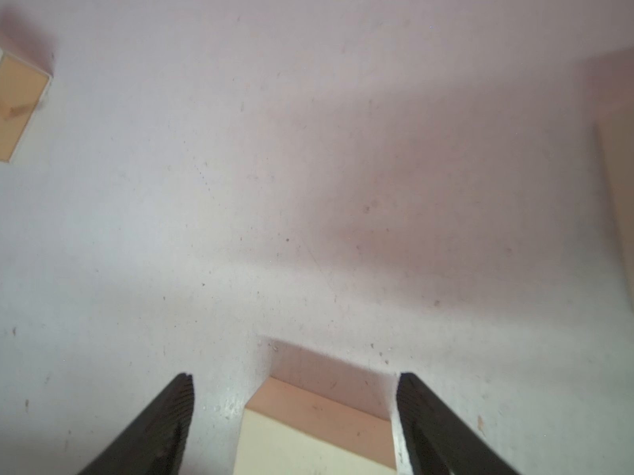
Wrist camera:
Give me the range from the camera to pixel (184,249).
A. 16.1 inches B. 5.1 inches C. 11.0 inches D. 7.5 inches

D. 7.5 inches

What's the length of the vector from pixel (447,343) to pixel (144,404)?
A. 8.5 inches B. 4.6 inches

A. 8.5 inches

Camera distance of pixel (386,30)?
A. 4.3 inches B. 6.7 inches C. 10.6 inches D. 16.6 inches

B. 6.7 inches

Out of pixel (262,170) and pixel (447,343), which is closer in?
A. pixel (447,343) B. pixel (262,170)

A. pixel (447,343)

